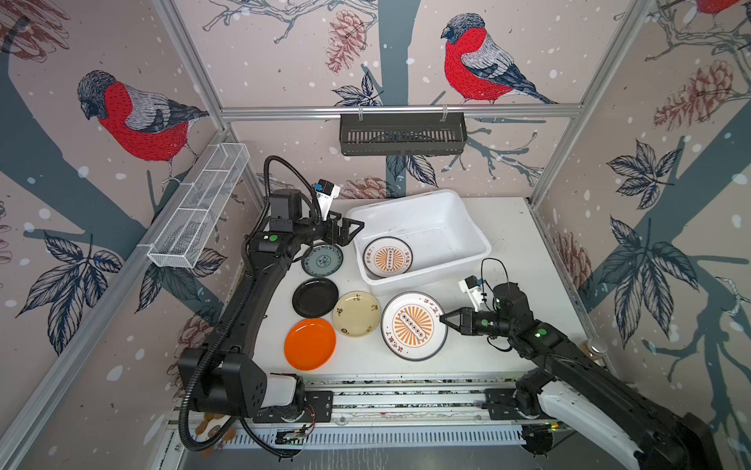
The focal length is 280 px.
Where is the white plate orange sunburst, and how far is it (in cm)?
(381, 270), 100.3 cm
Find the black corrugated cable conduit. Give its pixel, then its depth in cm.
(227, 335), 42.1 cm
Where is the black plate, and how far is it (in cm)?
(311, 298), 92.8 cm
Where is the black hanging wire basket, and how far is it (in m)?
(443, 134), 0.954 m
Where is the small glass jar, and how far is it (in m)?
(597, 346), 0.736 m
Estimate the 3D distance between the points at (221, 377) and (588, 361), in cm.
62.2
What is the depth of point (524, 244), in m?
1.093
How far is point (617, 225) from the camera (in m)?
0.809
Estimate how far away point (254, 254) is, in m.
0.528
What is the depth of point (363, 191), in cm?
124.5
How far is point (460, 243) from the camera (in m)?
1.077
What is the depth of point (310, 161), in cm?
112.6
